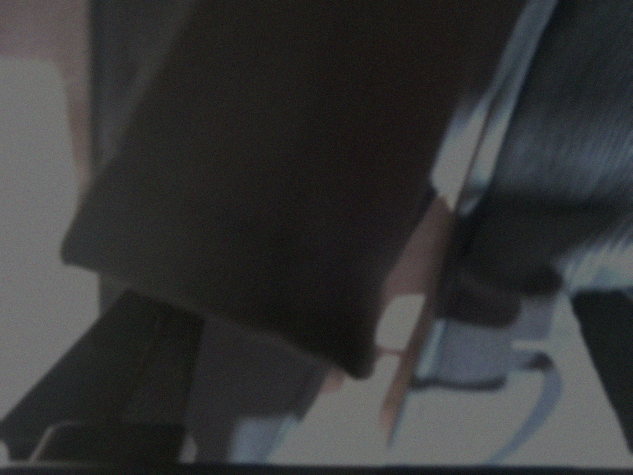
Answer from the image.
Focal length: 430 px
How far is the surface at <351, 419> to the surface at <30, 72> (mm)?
Approx. 157 mm.
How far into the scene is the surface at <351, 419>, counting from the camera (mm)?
Approx. 173 mm.
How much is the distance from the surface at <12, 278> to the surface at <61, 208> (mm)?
Approx. 33 mm.
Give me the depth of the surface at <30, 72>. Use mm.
Approx. 117 mm.
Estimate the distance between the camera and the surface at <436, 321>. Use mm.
Approx. 134 mm.
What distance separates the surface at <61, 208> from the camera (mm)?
Approx. 134 mm.
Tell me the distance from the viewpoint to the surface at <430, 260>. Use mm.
Approx. 127 mm.
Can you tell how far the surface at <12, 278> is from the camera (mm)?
Approx. 146 mm.
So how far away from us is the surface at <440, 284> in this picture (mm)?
Approx. 129 mm.
